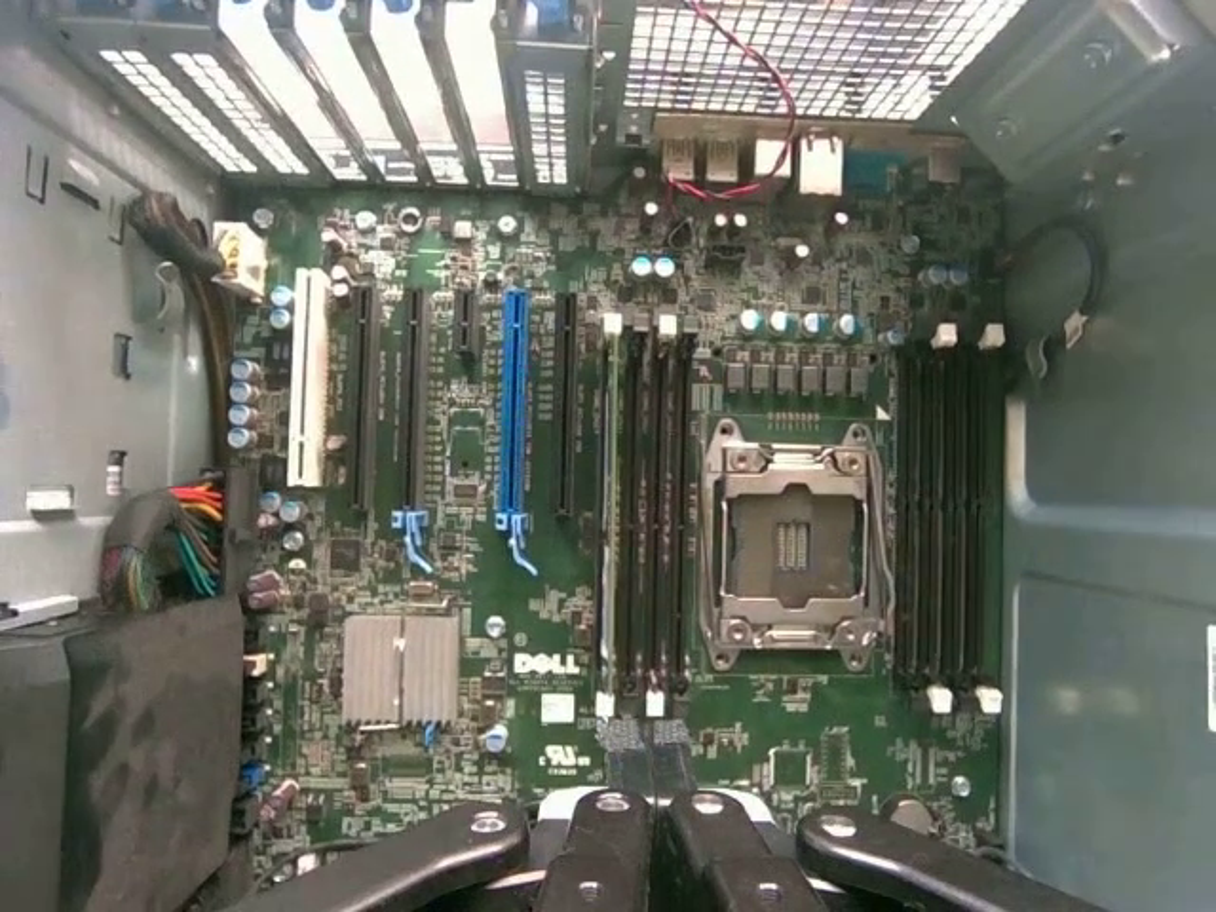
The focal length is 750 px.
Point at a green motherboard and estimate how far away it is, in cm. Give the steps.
Pixel: (508, 512)
Endpoints: (265, 510), (896, 503)
Size in the image = sqrt((896 - 265)^2 + (510 - 503)^2) = 631 px
Physical size: about 26.1 cm
Depth = focal length * physical size / size in the image = 750 * 26.1 / 631 = 31.0 cm
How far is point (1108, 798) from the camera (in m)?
0.256
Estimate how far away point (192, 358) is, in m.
0.292
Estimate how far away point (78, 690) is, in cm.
19.0
